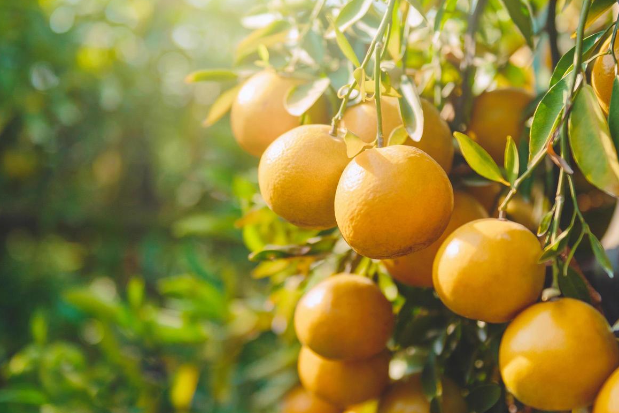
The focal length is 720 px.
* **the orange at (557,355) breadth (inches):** 2.7
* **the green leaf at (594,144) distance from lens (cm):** 41.4
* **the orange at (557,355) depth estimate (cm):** 43.9
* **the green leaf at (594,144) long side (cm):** 6.3
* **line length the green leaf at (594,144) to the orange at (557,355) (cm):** 12.9
